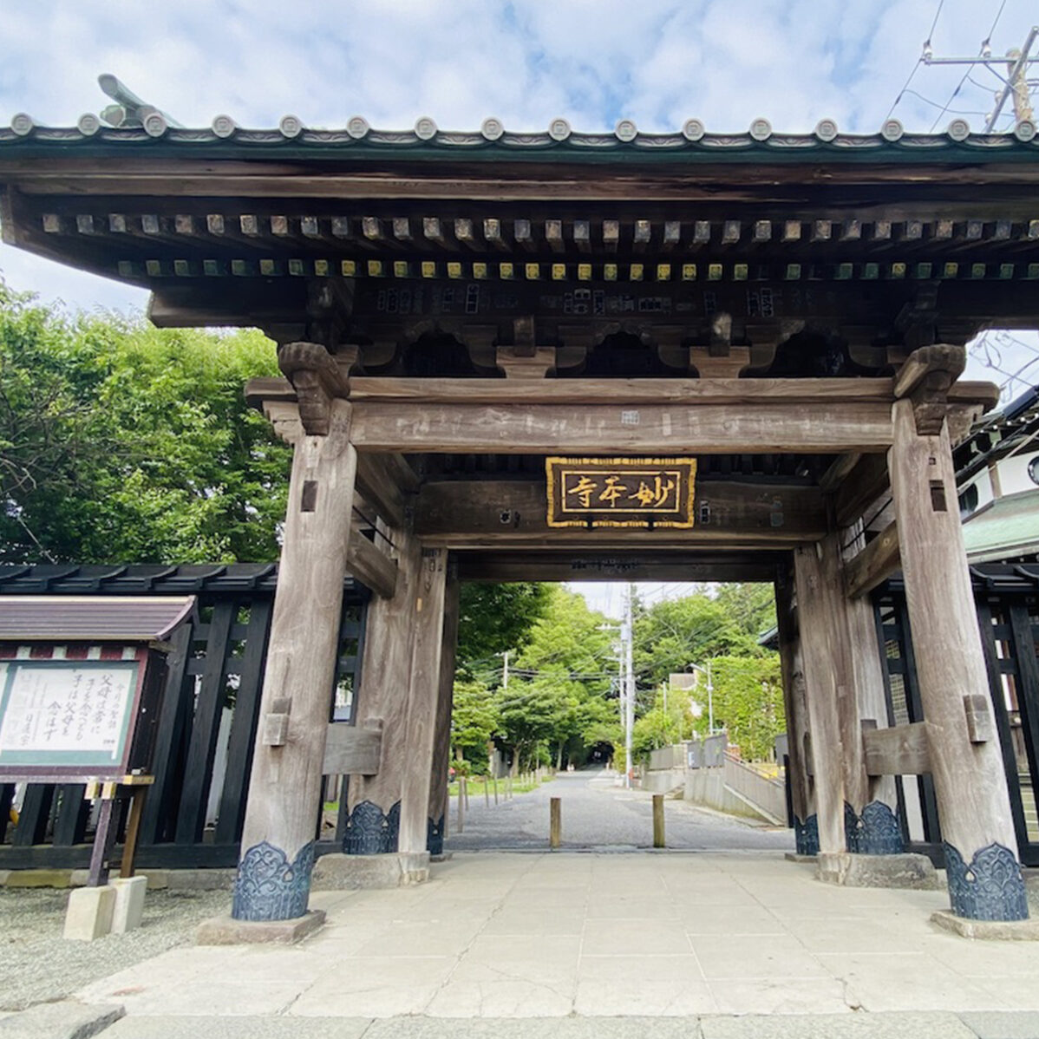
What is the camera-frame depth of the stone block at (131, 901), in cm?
511.7
